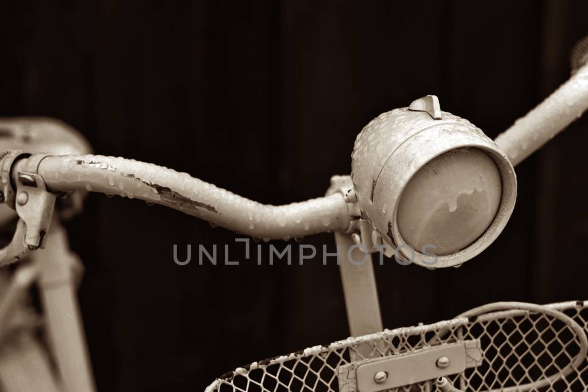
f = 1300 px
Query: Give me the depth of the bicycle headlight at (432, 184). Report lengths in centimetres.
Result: around 76.5 centimetres
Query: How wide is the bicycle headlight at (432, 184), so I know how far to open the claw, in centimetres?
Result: around 10.0 centimetres
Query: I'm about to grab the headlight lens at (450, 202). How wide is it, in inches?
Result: around 2.8 inches
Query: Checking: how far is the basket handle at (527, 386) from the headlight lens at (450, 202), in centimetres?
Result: around 17.6 centimetres
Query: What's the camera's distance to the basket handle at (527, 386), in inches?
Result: around 34.7 inches
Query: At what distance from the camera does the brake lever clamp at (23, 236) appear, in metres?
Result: around 0.844 metres
